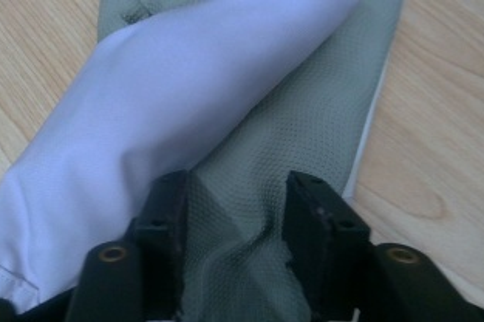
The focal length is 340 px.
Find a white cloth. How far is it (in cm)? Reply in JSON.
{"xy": [178, 75], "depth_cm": 7.6}
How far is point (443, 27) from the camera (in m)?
0.144
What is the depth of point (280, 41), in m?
0.081
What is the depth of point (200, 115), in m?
0.079
